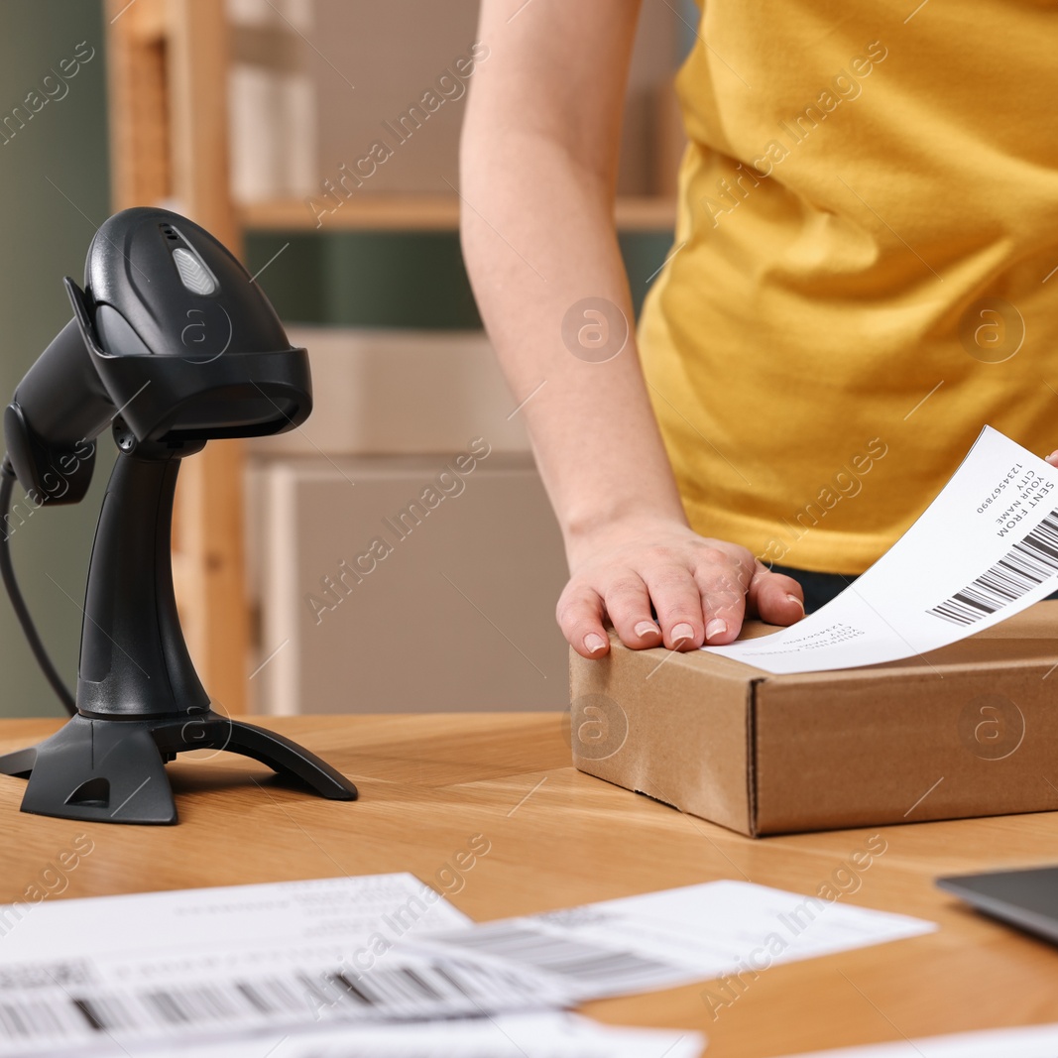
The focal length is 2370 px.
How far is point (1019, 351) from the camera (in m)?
1.36
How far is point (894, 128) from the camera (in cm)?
135.2
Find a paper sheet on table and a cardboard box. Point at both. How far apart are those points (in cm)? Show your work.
Paper sheet on table: at (676, 938), depth ≈ 86.0 cm
Cardboard box: at (984, 719), depth ≈ 103.7 cm
Difference in the image plane ≈ 14.2 cm
Depth difference = 103.7 − 86.0 = 17.7 cm
Straight-line distance = √(difference in the image plane² + depth difference²) = √(14.2² + 17.7²) = 22.7 cm
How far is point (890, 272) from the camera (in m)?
1.36
